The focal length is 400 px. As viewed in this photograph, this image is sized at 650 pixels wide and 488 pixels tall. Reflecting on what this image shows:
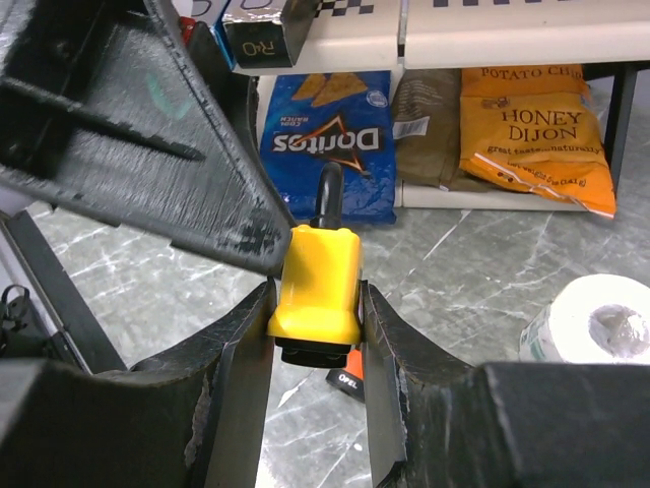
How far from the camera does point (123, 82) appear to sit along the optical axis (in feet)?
0.370

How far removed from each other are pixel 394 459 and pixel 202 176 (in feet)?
0.269

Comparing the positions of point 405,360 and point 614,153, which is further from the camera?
point 614,153

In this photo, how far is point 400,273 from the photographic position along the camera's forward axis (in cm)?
46.7

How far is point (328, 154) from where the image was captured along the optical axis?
491mm

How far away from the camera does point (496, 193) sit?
46.6 cm

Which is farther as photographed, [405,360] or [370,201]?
[370,201]

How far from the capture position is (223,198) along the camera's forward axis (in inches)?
4.21

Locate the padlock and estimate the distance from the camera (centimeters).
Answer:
[317,277], 11.9 centimeters

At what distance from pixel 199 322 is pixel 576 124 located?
0.499 metres

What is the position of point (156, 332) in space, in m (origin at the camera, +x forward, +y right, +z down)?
(0.476, -0.210, 0.109)

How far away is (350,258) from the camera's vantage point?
121 millimetres

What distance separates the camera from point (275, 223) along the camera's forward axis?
0.348 feet

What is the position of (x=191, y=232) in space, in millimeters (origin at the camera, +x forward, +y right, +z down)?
(105, -37, -3)

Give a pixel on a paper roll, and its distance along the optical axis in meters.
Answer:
(599, 326), 0.320 meters

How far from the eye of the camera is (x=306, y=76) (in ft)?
1.835

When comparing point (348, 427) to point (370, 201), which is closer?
point (348, 427)

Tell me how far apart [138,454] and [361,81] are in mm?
541

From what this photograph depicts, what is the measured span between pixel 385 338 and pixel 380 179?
1.298 ft
